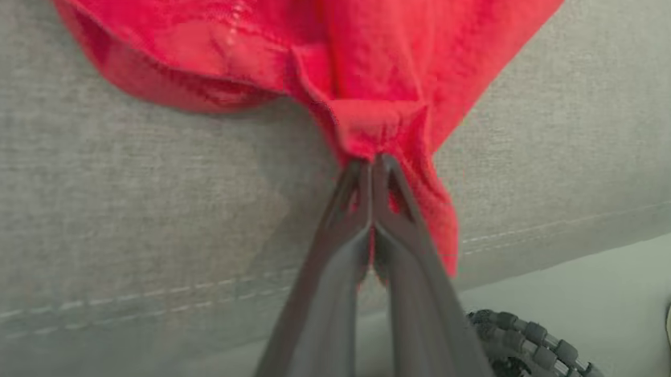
For this image, is the camera closer to the spot at pixel (480, 189) or not, when compared with the spot at pixel (109, 318)?
Answer: No.
please estimate depth for the spot at pixel (449, 184)
Report lengths in inches. Round it. Say it as you would aloud.
Answer: Six inches.
Depth of the spot at pixel (268, 188) from the viewer in inches? Round it. Say it as you would aloud.
Answer: Five inches.
Kindly provide the distance between the spot at pixel (478, 29) and the spot at pixel (201, 69). Report lengths in inches. Round it. Say it as you would aloud.
Answer: Four inches.
Is the distance from the camera to the spot at pixel (260, 70) greater than the distance to the spot at pixel (478, 29)?
Answer: No.
